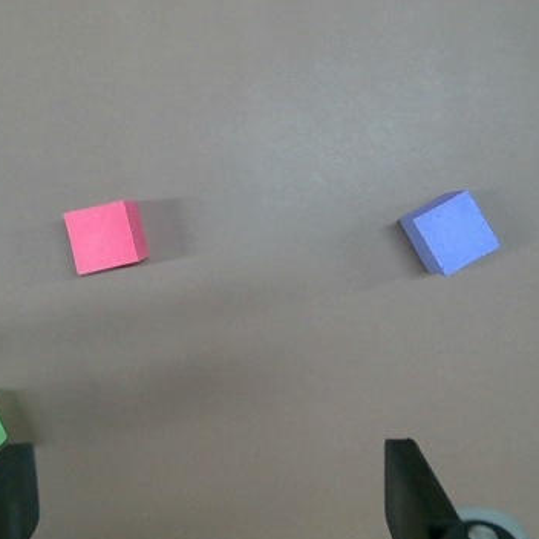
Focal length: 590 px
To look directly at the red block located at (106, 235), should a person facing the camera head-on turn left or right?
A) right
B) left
A
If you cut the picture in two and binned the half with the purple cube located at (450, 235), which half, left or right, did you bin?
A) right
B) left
A
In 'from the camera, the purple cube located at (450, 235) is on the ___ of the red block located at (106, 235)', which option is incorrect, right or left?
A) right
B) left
B
